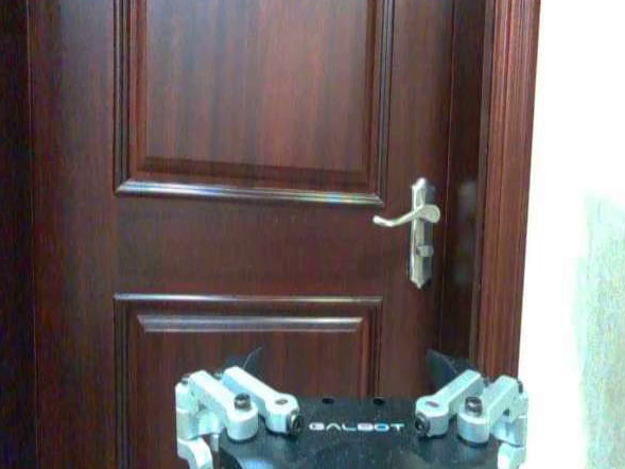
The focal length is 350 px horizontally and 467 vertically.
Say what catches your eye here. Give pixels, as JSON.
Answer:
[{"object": "knuckles", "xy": [238, 399]}]

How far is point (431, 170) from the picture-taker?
632mm

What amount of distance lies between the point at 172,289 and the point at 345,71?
0.408 m

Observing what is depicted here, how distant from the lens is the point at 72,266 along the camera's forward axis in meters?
0.576

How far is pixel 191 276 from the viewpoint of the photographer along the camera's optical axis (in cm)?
59.6

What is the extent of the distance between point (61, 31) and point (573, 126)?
830 mm

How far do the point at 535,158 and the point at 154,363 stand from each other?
0.685 metres

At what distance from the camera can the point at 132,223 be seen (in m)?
0.583

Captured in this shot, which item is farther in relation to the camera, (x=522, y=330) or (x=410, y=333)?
(x=410, y=333)

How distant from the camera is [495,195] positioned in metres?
0.530

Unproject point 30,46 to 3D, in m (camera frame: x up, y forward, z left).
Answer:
(0.214, 0.552, 0.428)

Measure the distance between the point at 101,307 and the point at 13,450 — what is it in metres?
0.190

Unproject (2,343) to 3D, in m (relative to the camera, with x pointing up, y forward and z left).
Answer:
(-0.118, 0.517, 0.445)

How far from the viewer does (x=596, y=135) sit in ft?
1.844

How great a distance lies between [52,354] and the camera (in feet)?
1.892

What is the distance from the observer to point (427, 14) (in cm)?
61.8
